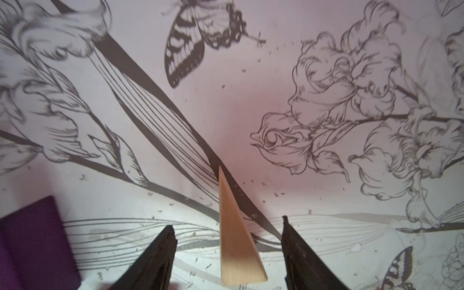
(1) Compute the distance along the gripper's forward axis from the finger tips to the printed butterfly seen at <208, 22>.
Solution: About 2.5 in
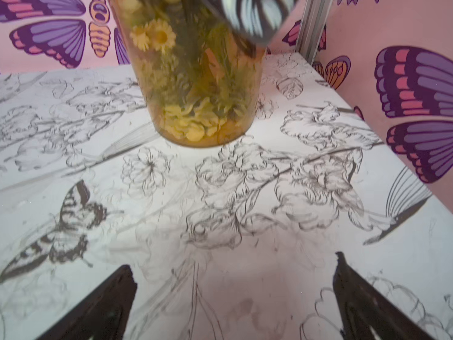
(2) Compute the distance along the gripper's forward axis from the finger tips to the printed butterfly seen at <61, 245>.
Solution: About 2.4 in
